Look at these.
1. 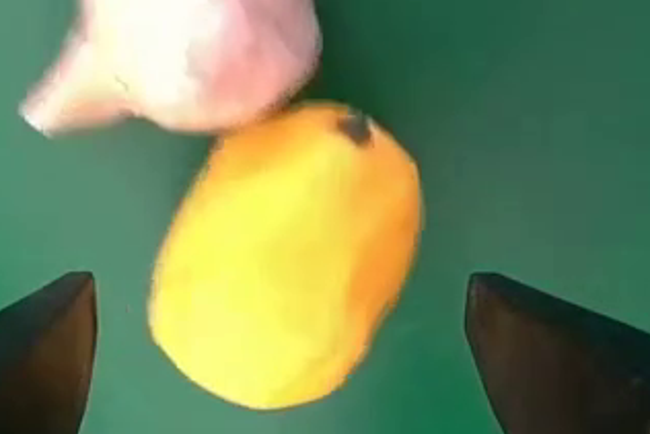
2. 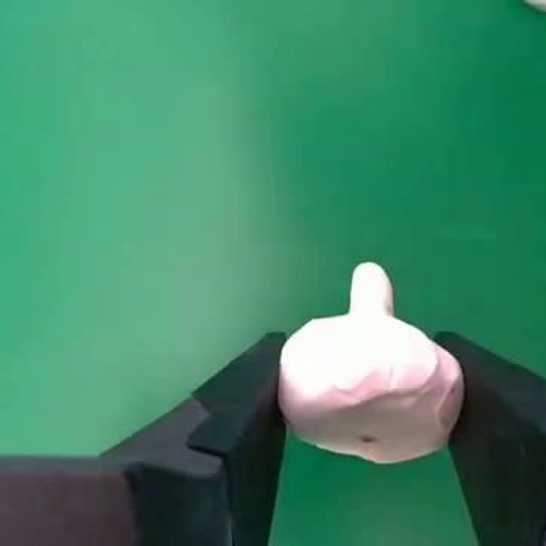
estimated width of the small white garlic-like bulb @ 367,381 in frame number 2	3.4 cm
